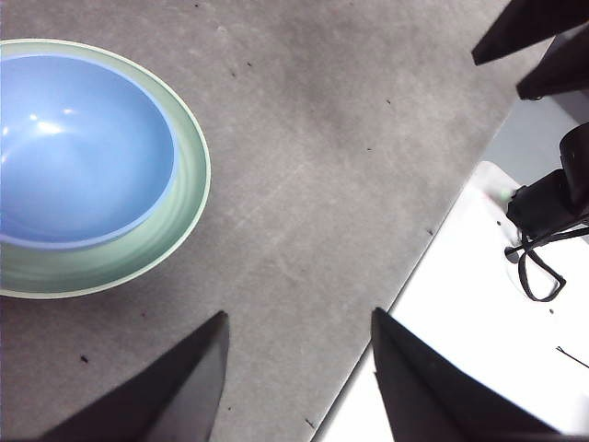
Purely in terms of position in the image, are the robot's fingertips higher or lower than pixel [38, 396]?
higher
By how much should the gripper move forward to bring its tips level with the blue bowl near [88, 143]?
~7 inches
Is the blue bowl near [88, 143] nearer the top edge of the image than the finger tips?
yes
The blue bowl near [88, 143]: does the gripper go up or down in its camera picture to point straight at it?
up
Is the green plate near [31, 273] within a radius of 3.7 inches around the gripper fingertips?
no
